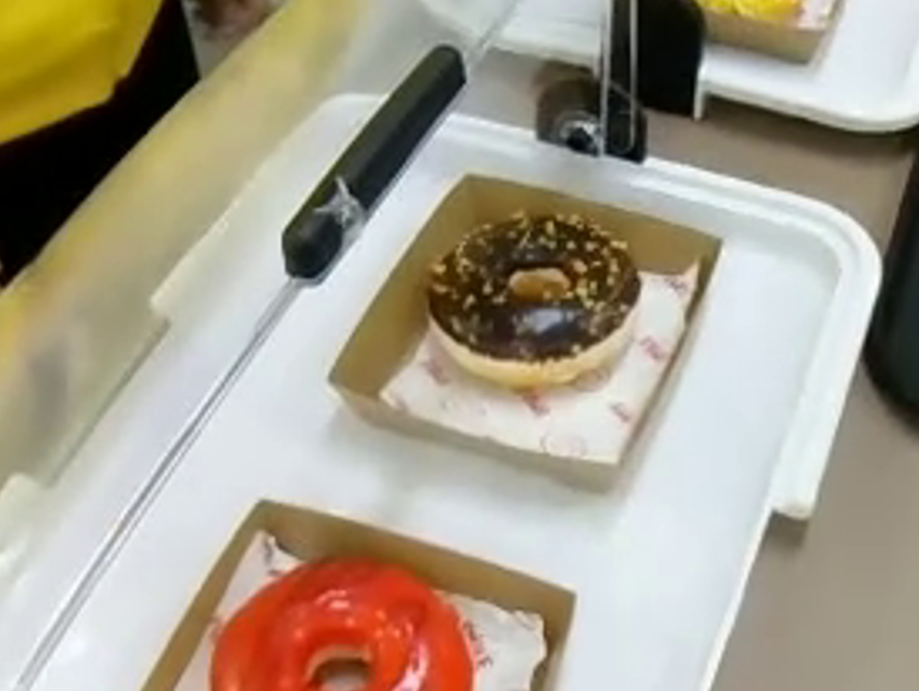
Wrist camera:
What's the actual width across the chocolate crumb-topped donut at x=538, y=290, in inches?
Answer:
3 in
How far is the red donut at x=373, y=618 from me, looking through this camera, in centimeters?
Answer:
41 cm
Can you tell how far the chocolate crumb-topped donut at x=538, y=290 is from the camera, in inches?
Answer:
21 in
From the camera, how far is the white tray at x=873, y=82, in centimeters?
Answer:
68 cm
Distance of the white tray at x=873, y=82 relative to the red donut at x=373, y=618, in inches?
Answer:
17 in
